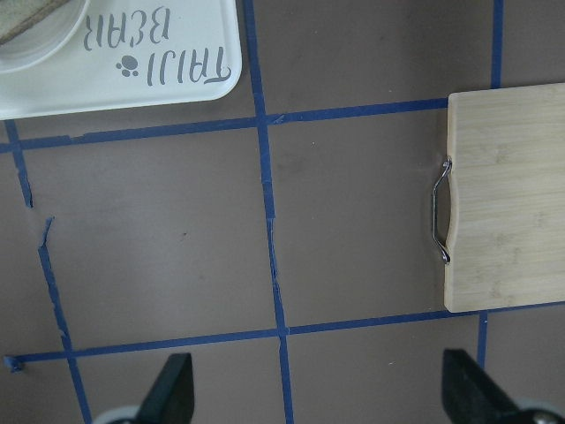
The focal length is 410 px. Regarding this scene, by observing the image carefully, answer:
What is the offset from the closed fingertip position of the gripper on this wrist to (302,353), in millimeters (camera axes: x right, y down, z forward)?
(6, 111, 324)

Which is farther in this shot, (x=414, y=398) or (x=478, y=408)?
(x=414, y=398)

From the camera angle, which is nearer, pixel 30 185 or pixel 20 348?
pixel 30 185

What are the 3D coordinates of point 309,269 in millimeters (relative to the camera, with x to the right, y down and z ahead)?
(24, 68, 456)

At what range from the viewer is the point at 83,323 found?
45.7cm

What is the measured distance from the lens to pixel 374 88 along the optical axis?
0.408 meters

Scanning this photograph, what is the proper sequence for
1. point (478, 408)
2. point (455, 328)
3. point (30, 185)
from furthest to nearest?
point (455, 328) > point (30, 185) > point (478, 408)

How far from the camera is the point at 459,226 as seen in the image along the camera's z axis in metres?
0.435

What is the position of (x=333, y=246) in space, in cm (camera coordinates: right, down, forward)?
(5.0, 4.1, 45.0)

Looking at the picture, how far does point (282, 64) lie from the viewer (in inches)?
15.66

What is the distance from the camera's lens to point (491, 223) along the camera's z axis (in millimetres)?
436

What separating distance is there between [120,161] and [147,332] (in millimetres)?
197

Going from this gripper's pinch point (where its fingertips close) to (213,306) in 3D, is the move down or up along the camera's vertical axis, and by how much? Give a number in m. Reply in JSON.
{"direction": "down", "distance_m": 0.051}

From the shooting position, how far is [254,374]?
0.489 m

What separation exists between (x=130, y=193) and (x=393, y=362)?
0.361 meters

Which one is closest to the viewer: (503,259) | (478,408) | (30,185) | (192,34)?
(478,408)

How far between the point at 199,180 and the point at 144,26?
15.4 centimetres

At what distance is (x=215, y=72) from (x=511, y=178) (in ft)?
1.048

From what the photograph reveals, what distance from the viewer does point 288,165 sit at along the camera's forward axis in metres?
0.424

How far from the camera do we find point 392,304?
0.473 metres

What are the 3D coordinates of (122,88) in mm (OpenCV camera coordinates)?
(-160, -117, 395)

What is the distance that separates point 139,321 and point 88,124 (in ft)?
0.723

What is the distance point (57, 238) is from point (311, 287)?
0.276m

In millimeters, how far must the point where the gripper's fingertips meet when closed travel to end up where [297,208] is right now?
284

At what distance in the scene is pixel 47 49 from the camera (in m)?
0.383

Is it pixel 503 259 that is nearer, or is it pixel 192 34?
pixel 192 34

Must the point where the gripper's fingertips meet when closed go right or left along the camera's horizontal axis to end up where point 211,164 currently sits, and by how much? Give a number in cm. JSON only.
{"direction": "left", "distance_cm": 8.9}
